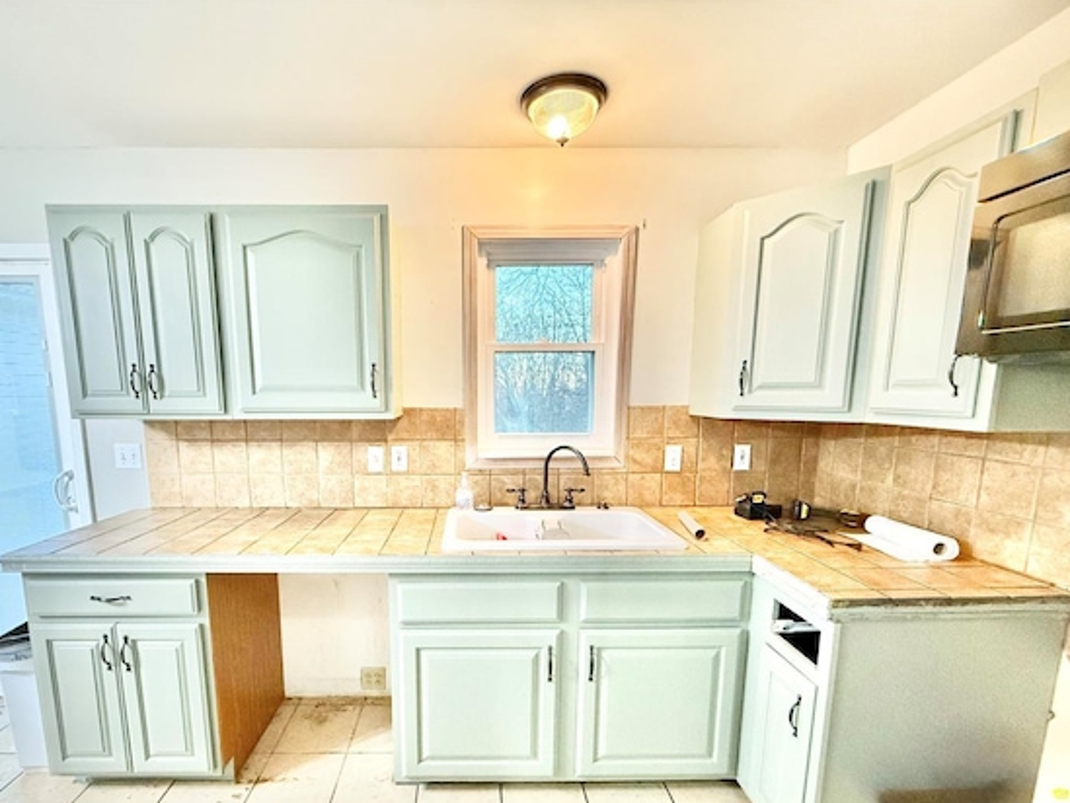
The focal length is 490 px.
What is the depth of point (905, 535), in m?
1.48
